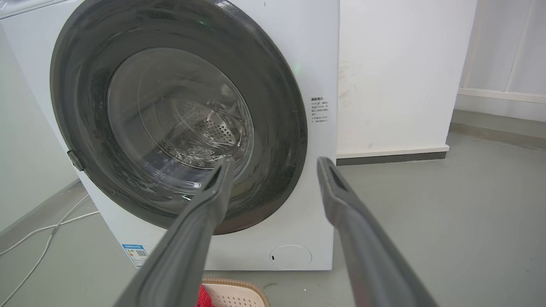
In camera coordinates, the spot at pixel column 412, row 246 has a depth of 65.0cm.
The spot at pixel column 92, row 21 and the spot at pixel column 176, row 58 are 13.2cm apart.
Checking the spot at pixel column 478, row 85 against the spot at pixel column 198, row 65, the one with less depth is the spot at pixel column 198, row 65.
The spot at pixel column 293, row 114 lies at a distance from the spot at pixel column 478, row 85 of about 145.4cm.
